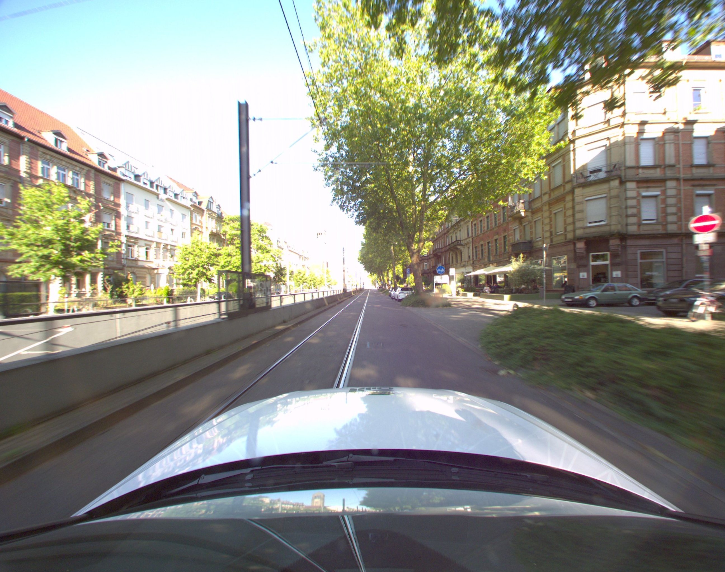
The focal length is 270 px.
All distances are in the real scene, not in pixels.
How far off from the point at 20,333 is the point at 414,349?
41.6 feet

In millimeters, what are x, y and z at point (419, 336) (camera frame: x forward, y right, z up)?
(8092, 1547, -1549)

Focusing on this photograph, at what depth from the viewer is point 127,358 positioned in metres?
3.94

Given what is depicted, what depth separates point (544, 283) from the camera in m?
20.4

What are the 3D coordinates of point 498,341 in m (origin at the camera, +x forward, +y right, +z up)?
(5.67, 2.74, -1.19)

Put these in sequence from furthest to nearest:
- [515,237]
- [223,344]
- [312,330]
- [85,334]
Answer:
[515,237] → [85,334] → [312,330] → [223,344]

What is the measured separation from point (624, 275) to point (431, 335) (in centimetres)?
1971

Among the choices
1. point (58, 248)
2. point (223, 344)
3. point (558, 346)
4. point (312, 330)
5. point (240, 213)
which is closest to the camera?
point (558, 346)

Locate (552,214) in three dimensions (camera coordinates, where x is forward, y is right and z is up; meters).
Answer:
(23.76, 16.20, 6.06)

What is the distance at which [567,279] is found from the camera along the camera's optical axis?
23146mm

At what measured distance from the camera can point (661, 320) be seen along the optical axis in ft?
13.8

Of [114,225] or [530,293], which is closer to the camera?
[530,293]

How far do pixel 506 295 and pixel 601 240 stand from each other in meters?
8.00

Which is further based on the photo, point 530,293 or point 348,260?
point 348,260

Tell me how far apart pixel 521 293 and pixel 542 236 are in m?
8.68

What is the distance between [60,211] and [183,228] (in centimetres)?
2775

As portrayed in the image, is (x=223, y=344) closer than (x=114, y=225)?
Yes

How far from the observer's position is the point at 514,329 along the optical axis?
5487 mm

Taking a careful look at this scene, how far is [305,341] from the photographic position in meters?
7.51

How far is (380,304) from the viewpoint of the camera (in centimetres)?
2224

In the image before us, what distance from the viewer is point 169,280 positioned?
127 feet

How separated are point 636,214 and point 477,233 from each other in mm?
21995

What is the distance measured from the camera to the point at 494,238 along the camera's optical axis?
3525 cm
